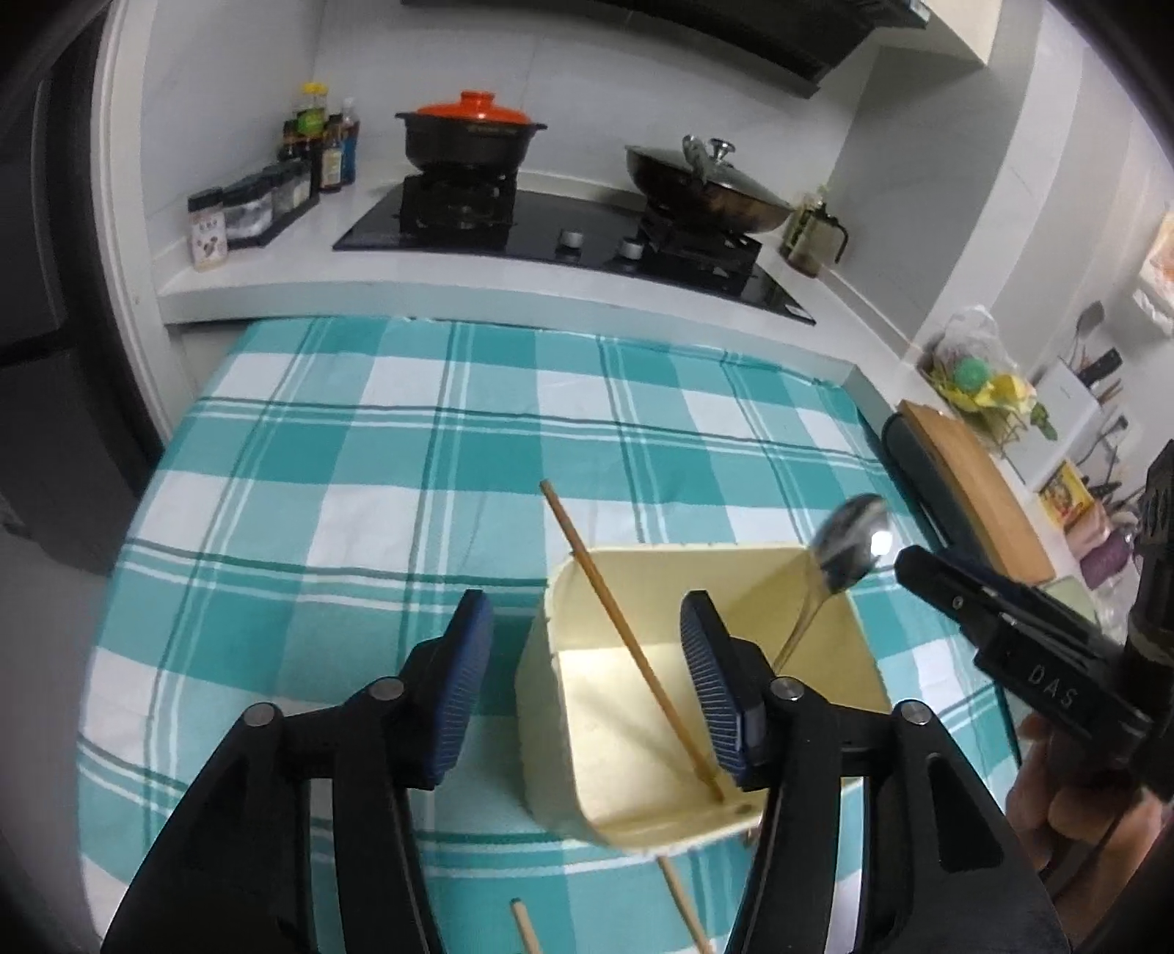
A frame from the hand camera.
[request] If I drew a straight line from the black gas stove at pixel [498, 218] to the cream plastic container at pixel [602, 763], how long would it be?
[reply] 70.0 cm
